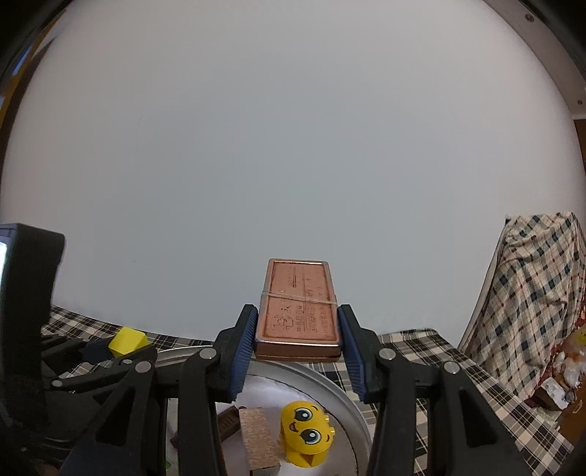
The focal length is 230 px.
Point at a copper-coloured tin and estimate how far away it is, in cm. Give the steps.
Position in the image: (297, 319)
Edges: (259, 308), (336, 312)
Span in the image = sqrt((336 - 259)**2 + (312 - 308)**2) = 77 px
Real span ~ 4.1 cm
Depth = focal length * real span / span in the image = 230 * 4.1 / 77 = 12.2 cm
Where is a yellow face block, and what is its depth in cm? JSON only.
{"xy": [306, 430], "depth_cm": 14.0}
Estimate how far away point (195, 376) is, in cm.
6.3
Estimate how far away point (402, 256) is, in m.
0.390
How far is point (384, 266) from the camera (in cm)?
38.9
